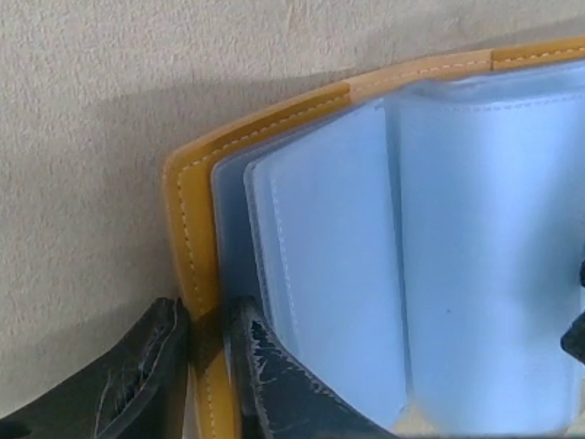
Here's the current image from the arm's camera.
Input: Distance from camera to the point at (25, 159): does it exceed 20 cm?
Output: No
